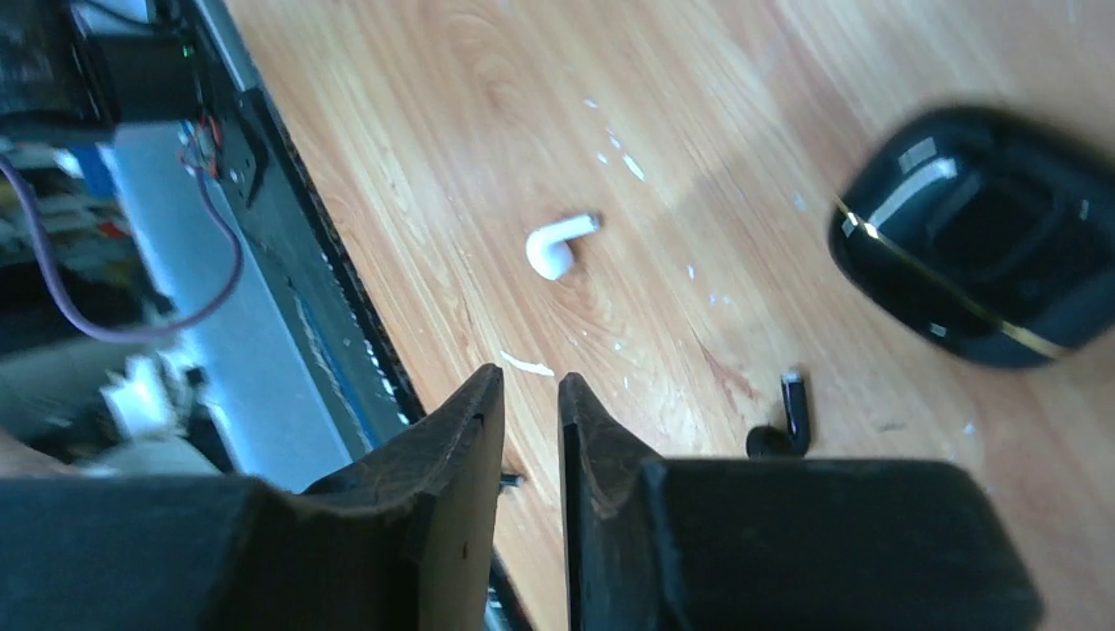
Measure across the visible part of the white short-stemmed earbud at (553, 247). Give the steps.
Physical size ≈ 2.8 cm
Edges: (533, 268), (586, 215)
Apparent size = √((586 − 533)² + (268 − 215)²) = 75 px
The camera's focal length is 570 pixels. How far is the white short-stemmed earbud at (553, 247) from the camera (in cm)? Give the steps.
Distance = focal length × physical size ÷ apparent size = 570 × 2.8 ÷ 75 = 21.3 cm
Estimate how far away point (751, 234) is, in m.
0.161
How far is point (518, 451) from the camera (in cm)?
28.0
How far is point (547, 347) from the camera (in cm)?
24.1
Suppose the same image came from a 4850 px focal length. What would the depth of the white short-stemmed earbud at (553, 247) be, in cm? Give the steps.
Distance = focal length × physical size ÷ apparent size = 4850 × 2.8 ÷ 75 = 181.1 cm
